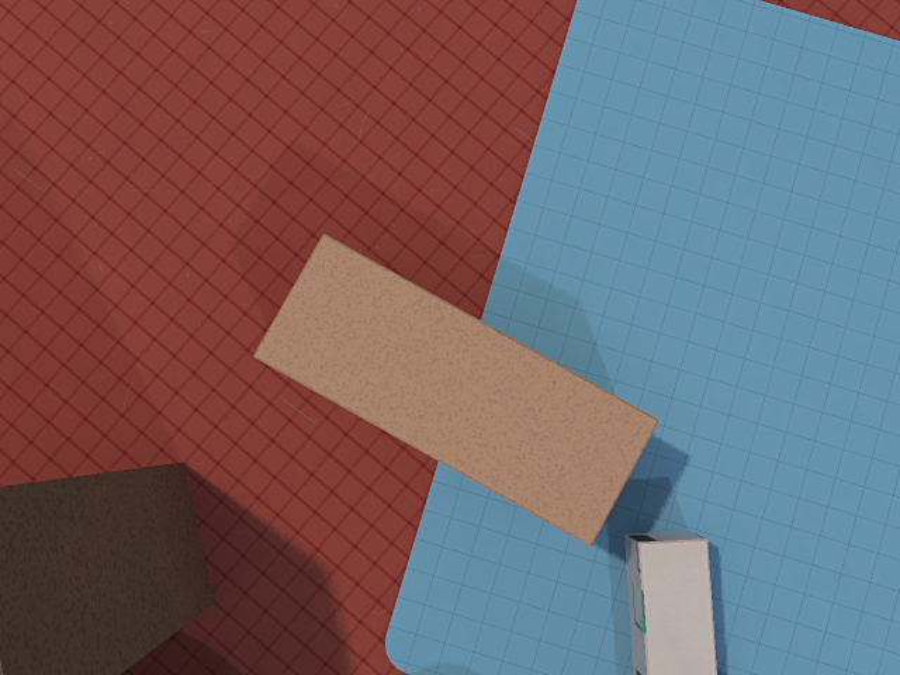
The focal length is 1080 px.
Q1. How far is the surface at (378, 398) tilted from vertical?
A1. ~90 degrees

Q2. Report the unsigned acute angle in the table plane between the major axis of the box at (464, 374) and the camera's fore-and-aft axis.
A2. ~61 degrees

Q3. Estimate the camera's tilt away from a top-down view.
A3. ~5 degrees

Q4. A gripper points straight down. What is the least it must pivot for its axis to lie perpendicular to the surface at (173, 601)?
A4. ~90 degrees

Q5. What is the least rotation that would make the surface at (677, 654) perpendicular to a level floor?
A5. ~90 degrees

